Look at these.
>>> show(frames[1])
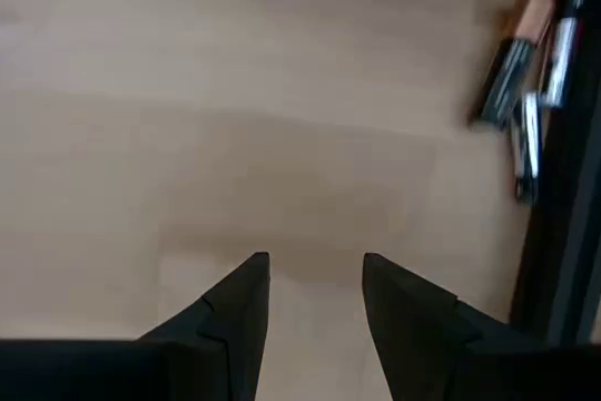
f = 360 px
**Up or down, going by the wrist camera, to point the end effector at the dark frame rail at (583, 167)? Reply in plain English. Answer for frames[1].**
The gripper, to aim squarely at the dark frame rail at (583, 167), must move in the image up.

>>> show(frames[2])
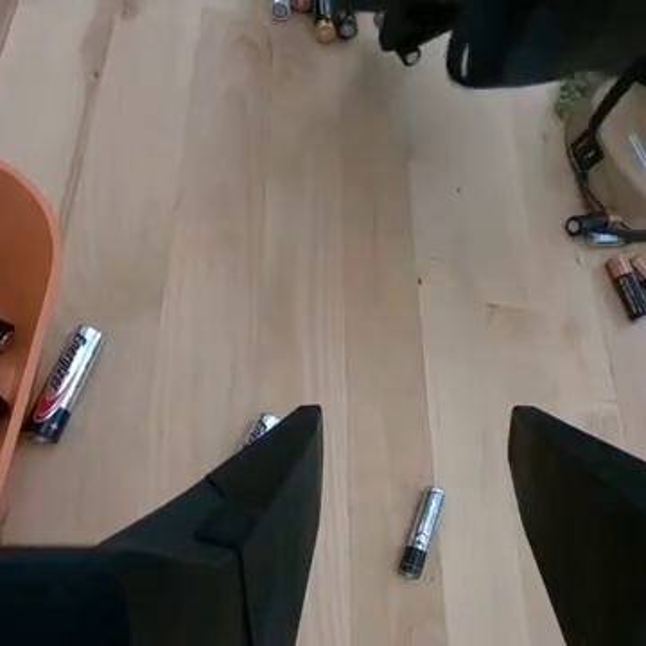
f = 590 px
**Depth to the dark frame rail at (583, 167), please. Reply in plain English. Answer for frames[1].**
The dark frame rail at (583, 167) sits 13.5 centimetres from the camera.

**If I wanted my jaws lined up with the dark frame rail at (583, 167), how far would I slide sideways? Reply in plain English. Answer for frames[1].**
Laterally, the dark frame rail at (583, 167) lies away from the gripper tips by 10.2 centimetres to the right.

